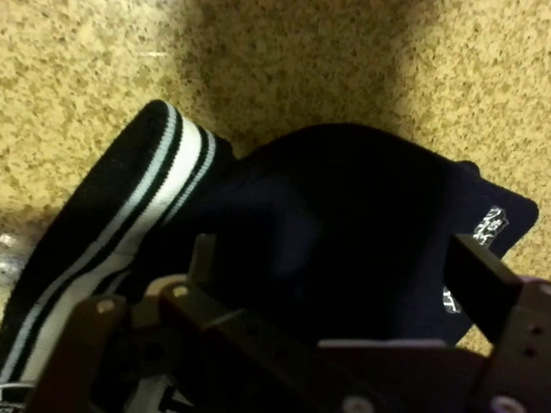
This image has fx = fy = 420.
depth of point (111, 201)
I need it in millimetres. 217
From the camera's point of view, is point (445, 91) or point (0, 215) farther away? point (445, 91)
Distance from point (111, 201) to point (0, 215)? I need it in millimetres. 70
